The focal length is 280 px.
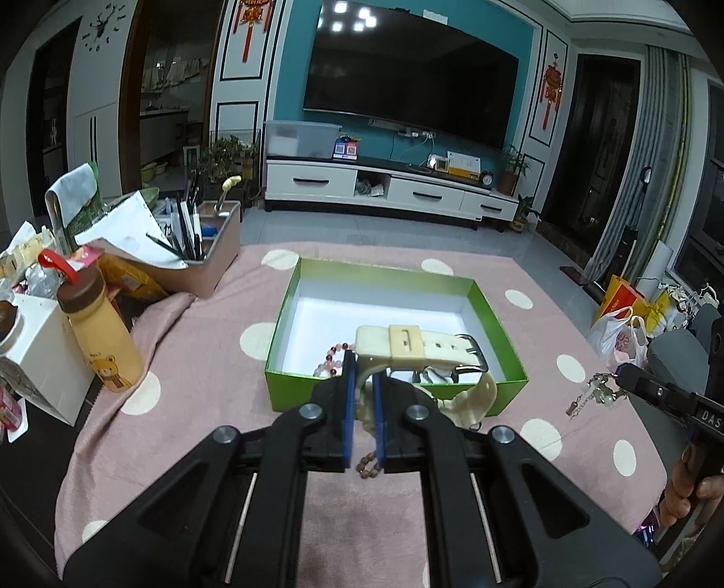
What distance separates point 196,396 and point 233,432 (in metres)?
0.254

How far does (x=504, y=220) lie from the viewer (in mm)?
2247

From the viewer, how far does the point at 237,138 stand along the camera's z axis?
1615 mm

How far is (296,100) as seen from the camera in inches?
64.48

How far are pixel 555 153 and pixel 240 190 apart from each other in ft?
9.501

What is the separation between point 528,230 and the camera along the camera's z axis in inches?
101.54

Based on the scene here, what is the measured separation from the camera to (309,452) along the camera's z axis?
0.065m

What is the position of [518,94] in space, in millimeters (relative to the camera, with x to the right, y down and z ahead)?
(1389, -1700, 1730)

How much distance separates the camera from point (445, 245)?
1810mm

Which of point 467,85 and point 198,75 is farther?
point 198,75

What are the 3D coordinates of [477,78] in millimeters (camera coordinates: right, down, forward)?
(920, -1661, 1620)

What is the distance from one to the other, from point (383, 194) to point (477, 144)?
101.2 centimetres

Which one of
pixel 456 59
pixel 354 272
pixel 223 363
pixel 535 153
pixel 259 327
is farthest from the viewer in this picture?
pixel 535 153

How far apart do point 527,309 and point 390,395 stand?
21.47 inches

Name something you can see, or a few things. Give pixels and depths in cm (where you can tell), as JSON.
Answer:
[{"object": "green box", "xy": [385, 270], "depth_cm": 40.7}, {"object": "cream watch", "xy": [423, 346], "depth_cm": 10.2}, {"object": "brown bead bracelet", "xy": [369, 466]}, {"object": "beige pen holder", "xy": [213, 258], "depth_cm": 38.7}, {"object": "yellow bottle", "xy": [107, 344]}, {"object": "white carton", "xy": [41, 358]}]

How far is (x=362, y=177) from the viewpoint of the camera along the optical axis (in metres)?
1.875

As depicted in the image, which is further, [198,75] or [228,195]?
[198,75]

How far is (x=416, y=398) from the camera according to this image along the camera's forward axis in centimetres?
8.7
